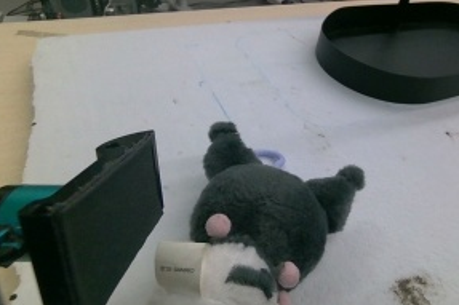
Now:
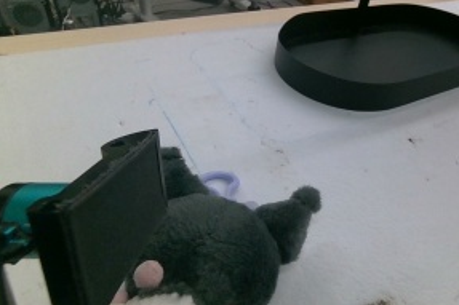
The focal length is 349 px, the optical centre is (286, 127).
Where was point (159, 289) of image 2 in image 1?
[227, 239]
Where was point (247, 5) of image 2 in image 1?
[279, 0]
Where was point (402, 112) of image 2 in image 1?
[439, 107]
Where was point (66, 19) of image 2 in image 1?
[107, 8]
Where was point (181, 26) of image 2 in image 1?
[226, 15]
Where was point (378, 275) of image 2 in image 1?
[414, 254]
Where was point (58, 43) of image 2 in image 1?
[114, 27]
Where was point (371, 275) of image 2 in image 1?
[408, 253]
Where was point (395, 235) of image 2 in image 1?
[432, 219]
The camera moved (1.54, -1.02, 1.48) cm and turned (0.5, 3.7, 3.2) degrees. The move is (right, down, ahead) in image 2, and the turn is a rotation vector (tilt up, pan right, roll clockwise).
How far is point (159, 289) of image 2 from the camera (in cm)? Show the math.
In image 1: (227, 239)
Lens distortion: small
Without the rotation = (227, 239) rotated by (-0.5, -3.7, -3.2) degrees = (210, 248)
Disparity in x = 210 − 159 = 51 px
Pixels from centre = 210 − 286 = -76 px
Depth = (focal length × move right − pixels from centre × move ahead) ÷ disparity = (349 × 1.54 − (-76) × 1.48) ÷ 51 = (537.46 − (-112.48)) ÷ 51 = 649.94 ÷ 51 = 12.7 cm
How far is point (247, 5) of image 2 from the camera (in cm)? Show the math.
In image 1: (279, 0)
Lens distortion: small
Without the rotation = (279, 0) rotated by (-0.5, -3.7, -3.2) degrees = (249, 4)
Disparity in x = 249 − 247 = 2 px, too small to triangulate
Estimated depth ≈ 140.4 cm
